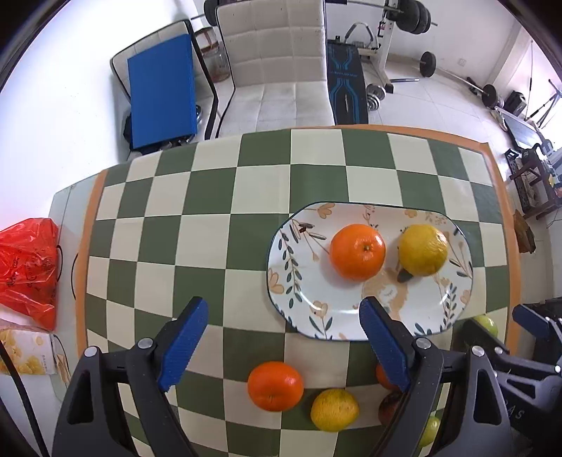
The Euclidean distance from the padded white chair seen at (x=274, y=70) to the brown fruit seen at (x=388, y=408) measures 1026 millimeters.
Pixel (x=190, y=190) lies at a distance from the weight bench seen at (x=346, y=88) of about 1224 millimeters.
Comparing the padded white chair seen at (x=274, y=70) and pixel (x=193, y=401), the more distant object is the padded white chair seen at (x=274, y=70).
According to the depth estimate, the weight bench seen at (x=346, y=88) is 1029 millimeters from the camera.
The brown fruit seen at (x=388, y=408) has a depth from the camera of 177 millimeters.
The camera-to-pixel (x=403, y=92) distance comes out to 1185 millimeters.
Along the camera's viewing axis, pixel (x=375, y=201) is 266 millimeters out.
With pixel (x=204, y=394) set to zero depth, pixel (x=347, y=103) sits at 803 millimeters.
